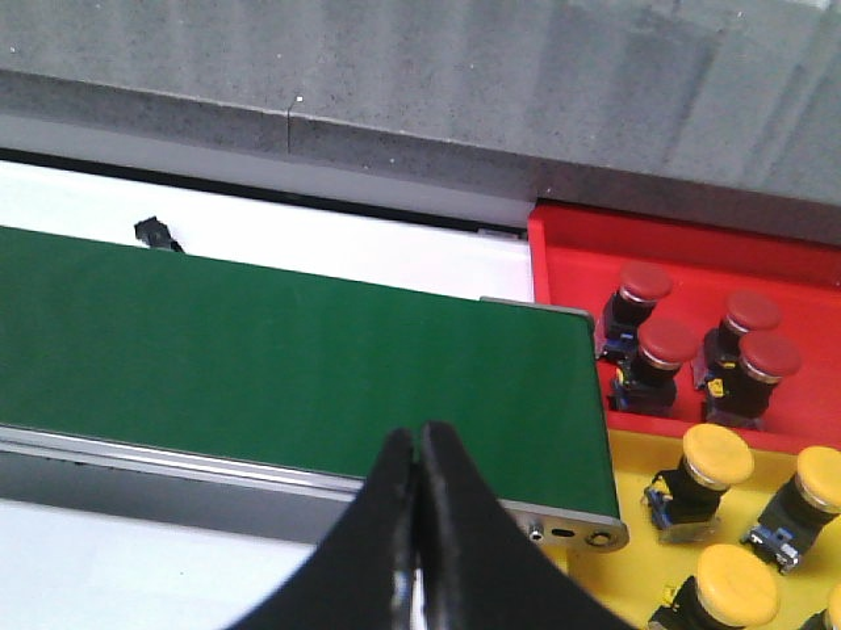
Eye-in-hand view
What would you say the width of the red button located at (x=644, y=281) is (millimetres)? The red button located at (x=644, y=281): about 36 mm.
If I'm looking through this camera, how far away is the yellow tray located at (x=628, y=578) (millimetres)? Approximately 374 mm.
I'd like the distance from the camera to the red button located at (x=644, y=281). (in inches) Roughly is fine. Approximately 18 in.
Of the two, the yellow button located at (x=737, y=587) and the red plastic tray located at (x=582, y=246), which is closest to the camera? I'd say the yellow button.
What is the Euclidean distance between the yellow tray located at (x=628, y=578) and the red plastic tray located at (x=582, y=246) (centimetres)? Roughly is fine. Best guess: 32 cm.
